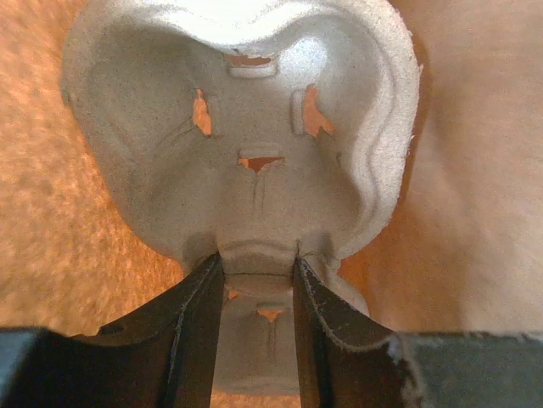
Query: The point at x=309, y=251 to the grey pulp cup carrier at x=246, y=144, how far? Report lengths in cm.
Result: In the real scene, the point at x=309, y=251 and the grey pulp cup carrier at x=246, y=144 are separated by 5.2 centimeters, point to point.
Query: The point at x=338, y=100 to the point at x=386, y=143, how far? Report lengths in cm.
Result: In the real scene, the point at x=338, y=100 and the point at x=386, y=143 are separated by 2.3 centimeters, point to point.
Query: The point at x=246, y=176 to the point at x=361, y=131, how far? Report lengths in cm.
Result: In the real scene, the point at x=246, y=176 and the point at x=361, y=131 are separated by 5.8 centimeters, point to point.
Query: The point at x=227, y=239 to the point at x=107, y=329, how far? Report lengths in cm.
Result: In the real scene, the point at x=227, y=239 and the point at x=107, y=329 are separated by 6.7 centimeters, point to point.
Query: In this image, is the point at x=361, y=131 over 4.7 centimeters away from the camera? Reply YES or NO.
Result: YES.
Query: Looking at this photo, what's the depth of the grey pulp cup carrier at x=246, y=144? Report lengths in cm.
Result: Seen from the camera, the grey pulp cup carrier at x=246, y=144 lies at a depth of 14.0 centimeters.
